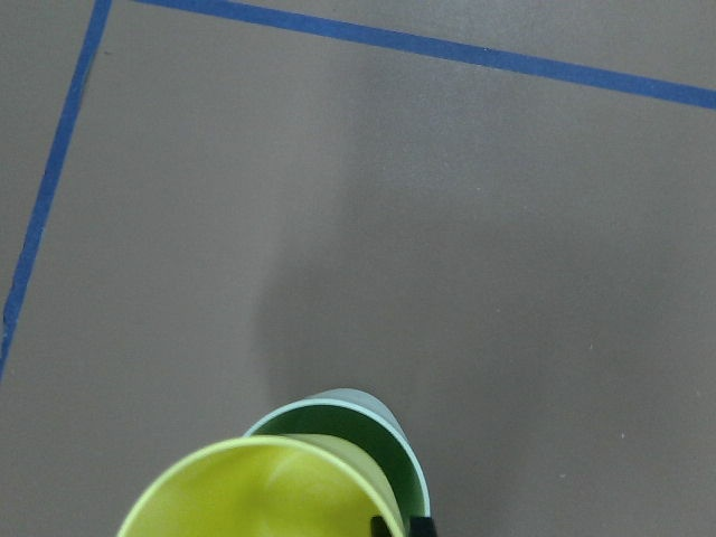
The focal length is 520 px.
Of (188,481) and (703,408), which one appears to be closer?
(188,481)

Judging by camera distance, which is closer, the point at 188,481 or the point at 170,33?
the point at 188,481

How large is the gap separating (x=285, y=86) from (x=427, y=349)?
0.164 m

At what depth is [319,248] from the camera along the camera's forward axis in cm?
27.9

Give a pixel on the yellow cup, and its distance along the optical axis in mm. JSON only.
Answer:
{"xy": [261, 492], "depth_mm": 198}

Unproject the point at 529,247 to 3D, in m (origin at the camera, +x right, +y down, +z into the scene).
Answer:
(0.090, -0.010, 0.272)

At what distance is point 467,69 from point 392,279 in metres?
0.122

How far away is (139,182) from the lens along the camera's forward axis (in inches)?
11.34

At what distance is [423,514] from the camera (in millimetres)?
235

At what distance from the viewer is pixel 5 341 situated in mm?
285

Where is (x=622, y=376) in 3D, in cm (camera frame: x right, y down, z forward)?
(13.5, 5.6, 26.4)

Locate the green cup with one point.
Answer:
(374, 431)

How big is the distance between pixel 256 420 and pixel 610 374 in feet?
0.607

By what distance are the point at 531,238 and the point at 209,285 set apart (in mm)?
174

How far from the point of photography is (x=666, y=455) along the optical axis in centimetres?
25.9

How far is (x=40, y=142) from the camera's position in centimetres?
29.3

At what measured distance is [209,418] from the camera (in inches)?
10.81

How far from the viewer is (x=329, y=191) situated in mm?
281

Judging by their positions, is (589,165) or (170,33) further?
(170,33)
